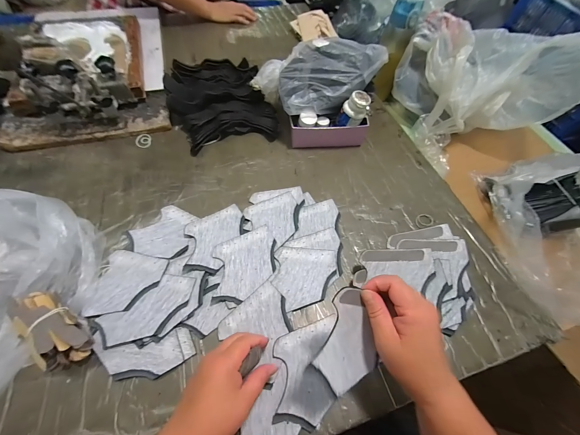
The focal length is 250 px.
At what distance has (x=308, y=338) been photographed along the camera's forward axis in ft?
1.213

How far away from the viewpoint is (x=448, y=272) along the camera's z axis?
1.235 ft

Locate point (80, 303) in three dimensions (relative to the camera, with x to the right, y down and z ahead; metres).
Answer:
(-0.316, 0.130, 0.377)

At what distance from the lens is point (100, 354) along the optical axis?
1.143 ft

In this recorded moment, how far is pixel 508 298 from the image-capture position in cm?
41.3

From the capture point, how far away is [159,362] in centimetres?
34.8

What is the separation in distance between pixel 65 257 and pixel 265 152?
0.400 m

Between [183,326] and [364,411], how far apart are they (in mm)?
277

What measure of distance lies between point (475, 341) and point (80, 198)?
0.733 meters

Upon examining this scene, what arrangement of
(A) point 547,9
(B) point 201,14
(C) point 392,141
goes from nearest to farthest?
(C) point 392,141
(B) point 201,14
(A) point 547,9

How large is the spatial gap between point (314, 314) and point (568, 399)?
1.906 feet

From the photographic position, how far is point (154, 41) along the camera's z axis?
735mm

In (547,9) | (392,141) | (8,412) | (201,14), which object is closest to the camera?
(8,412)

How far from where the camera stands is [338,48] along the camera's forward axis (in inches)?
19.81

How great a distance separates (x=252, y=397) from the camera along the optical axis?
28.2 cm

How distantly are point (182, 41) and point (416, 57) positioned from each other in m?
0.692

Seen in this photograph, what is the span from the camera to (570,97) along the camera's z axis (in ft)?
1.661

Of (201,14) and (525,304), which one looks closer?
(525,304)

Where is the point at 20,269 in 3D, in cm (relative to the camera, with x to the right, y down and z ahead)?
(-39.3, 7.6, 36.5)

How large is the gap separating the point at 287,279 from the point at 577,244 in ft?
1.940

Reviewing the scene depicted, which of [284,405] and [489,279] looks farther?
[489,279]

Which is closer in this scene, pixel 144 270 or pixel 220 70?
pixel 144 270

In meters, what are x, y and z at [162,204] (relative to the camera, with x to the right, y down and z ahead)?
(-0.249, -0.026, 0.490)
